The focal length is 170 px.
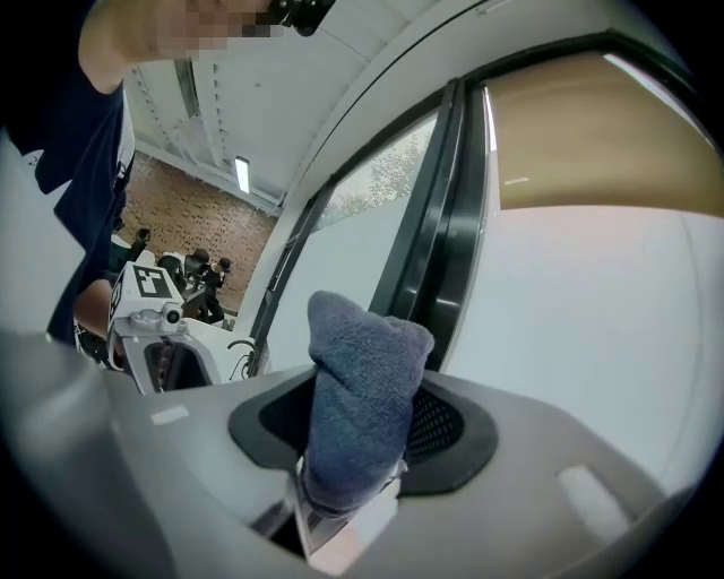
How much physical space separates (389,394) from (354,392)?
18 mm

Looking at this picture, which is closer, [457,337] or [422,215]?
[457,337]

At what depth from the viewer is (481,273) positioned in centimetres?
27.0

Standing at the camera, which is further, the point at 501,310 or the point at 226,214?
the point at 226,214

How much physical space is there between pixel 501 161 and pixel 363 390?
483mm

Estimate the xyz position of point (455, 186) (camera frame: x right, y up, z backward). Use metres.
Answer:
(0.227, 0.241, -0.353)

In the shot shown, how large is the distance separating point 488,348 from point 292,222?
2.964 metres

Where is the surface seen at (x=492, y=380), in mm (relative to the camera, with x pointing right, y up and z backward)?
(193, -142, -196)

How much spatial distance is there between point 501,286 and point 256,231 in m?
4.325

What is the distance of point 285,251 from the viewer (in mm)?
2476

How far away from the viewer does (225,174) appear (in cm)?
267.3

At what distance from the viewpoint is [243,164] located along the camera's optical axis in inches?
70.49

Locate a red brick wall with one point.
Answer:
(186, 222)

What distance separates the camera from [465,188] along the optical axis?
1.092 ft

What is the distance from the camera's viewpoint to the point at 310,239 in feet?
5.362

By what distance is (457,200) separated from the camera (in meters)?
0.338

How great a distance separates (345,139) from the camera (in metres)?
1.317

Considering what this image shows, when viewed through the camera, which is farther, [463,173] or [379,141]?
[379,141]
